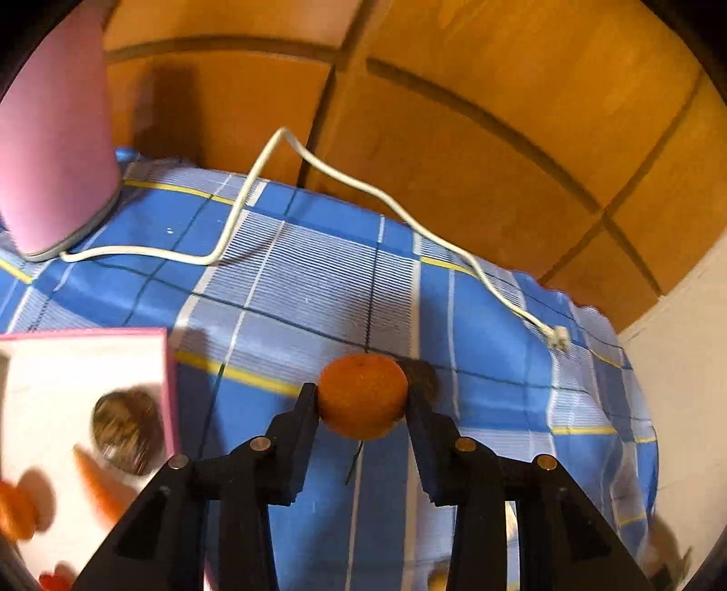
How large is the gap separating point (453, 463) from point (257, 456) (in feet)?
0.18

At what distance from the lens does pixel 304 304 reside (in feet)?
0.68

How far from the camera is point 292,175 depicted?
287 mm

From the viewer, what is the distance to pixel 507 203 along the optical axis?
29.2 cm

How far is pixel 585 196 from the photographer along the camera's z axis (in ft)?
0.84

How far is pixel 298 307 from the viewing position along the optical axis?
0.20 meters

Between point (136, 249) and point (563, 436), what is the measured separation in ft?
1.48

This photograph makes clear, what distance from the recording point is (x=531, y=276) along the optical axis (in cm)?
37.9

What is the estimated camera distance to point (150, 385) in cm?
11.6

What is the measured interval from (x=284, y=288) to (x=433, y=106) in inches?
9.10

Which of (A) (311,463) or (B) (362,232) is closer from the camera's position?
(A) (311,463)

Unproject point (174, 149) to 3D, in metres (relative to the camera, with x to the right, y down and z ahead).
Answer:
(-0.231, -0.206, 0.242)

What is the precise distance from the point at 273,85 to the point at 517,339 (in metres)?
0.36

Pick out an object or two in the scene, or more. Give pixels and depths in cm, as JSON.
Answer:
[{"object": "orange", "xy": [362, 396], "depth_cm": 10.1}, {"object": "pink box", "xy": [168, 364], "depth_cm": 12.5}]

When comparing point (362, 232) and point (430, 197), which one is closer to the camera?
point (362, 232)

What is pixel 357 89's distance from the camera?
0.21 metres

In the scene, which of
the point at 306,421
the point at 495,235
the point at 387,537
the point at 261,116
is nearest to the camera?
the point at 306,421

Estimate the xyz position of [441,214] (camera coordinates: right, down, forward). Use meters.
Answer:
(0.099, -0.126, 0.318)
